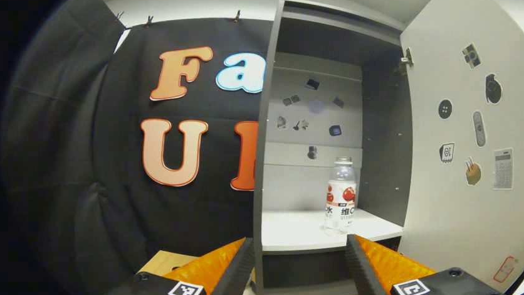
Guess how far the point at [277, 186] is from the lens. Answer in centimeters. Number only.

68.9

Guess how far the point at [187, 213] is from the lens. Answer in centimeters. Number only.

83.4

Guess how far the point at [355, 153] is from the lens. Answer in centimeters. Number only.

70.1

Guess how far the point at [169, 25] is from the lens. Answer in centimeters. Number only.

89.6

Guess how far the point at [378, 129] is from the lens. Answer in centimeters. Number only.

57.5

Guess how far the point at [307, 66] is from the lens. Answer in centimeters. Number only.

70.4

